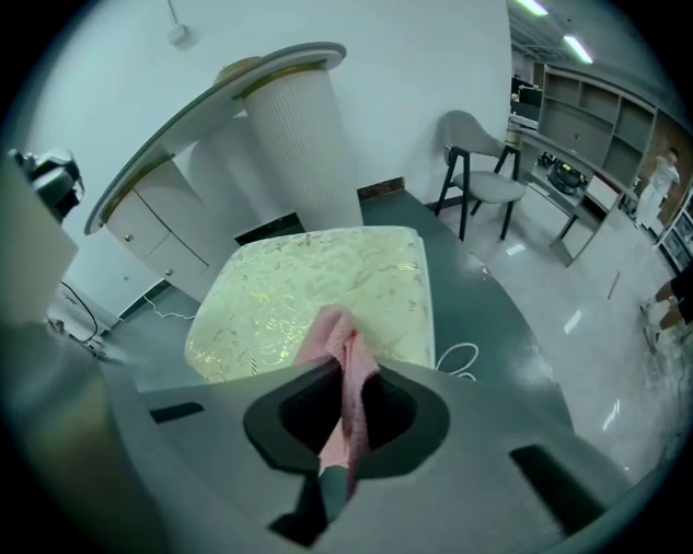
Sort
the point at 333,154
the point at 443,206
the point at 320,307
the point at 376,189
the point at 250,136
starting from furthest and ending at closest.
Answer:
the point at 443,206 → the point at 376,189 → the point at 250,136 → the point at 333,154 → the point at 320,307

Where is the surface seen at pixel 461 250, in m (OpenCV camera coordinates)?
(0.531, -0.121, 0.659)

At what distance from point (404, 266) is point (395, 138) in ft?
3.447

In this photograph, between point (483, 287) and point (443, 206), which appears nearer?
point (483, 287)

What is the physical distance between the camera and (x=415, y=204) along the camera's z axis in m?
0.930

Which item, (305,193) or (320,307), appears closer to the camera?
(320,307)

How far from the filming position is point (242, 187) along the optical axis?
81.7cm

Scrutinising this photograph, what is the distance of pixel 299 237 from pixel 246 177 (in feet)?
2.931

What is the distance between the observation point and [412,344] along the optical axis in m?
0.128

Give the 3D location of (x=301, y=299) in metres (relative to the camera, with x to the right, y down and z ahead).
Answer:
(-0.050, 0.025, 0.180)

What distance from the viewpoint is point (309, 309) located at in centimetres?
17.1

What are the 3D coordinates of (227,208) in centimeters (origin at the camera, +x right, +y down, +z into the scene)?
(-76.9, -43.3, 87.6)

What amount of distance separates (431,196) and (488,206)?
646 millimetres

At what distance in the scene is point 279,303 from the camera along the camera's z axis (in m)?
0.186

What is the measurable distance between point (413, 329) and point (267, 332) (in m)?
0.150

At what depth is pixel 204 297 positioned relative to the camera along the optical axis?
67.2 centimetres

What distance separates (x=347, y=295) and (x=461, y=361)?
1.670 feet

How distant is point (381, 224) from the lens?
882 millimetres

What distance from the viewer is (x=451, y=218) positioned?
121.5 cm

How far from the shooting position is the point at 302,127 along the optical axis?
0.359m

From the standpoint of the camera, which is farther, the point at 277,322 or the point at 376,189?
the point at 376,189

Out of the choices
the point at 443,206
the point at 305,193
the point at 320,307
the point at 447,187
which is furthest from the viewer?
the point at 443,206

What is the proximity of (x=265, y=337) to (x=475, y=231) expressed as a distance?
1.501m
